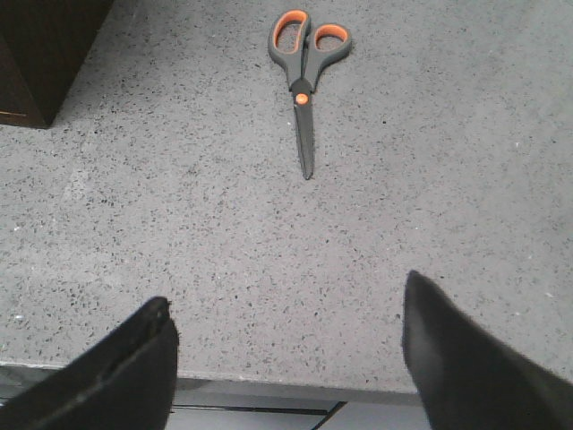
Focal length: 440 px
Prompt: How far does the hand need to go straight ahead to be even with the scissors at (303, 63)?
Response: 32.5 cm

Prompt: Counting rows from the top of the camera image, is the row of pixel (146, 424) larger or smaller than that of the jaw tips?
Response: Larger

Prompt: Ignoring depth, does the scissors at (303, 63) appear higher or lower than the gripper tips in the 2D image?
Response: Higher

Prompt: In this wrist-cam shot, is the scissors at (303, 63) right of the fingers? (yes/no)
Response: Yes

